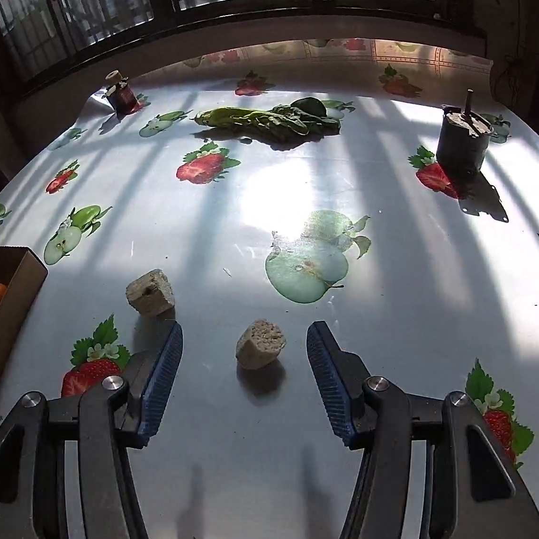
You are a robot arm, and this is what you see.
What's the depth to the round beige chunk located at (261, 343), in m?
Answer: ~0.149 meters.
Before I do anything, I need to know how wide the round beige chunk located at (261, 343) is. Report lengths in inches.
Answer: ~0.9 inches.
